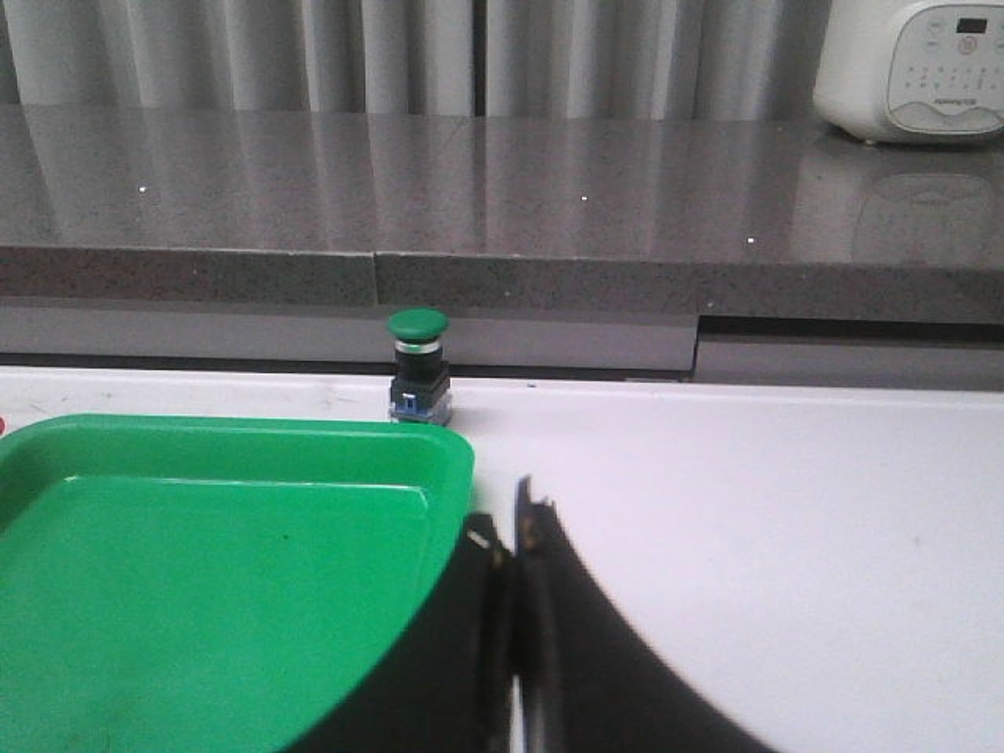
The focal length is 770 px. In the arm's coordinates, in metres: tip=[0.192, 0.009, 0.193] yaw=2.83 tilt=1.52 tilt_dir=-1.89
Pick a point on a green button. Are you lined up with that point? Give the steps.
Green button: at (419, 364)
Spot straight below the gripper: below the picture
Gap right in the picture ≈ -0.055 m
Gap up in the picture ≈ 0.332 m
Picture right, in the arm's axes = (cos(yaw), sin(yaw)) = (cos(2.83), sin(2.83)) = (-0.952, 0.307)
Picture up, in the arm's axes = (-sin(yaw), cos(yaw)) = (-0.307, -0.952)
Move = gap right × picture right + gap up × picture up = -0.055 × (-0.952, 0.307) + 0.332 × (-0.307, -0.952) = (-0.050, -0.333) m
Goal = tip + move = (0.192, 0.009) + (-0.050, -0.333) = (0.142, -0.324) m
Length of the move = √((-0.050)² + (-0.333)²) = 0.337 m
Lined up (within 0.02 m)? 0.337 ≥ 0.02, so no
